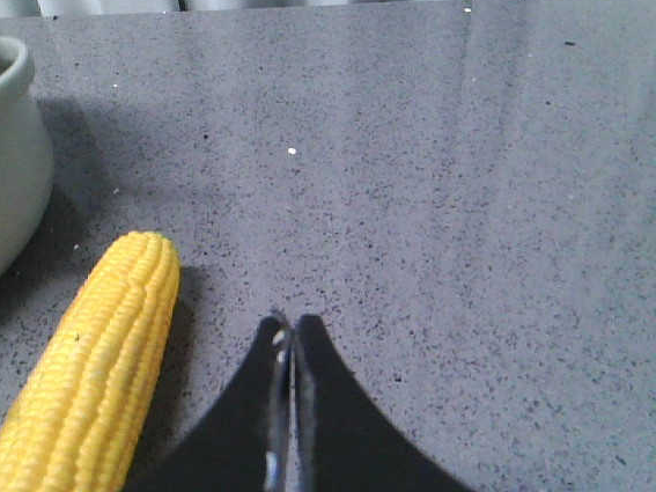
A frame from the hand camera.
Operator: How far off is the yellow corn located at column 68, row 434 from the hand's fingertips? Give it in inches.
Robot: About 4.7 inches.
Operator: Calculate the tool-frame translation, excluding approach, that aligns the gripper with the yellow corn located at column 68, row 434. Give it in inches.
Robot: Left by 3.0 inches, down by 2.8 inches.
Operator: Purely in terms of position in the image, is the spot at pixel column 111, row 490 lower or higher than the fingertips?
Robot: Lower.
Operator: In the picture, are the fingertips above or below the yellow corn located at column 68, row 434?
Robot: Above.
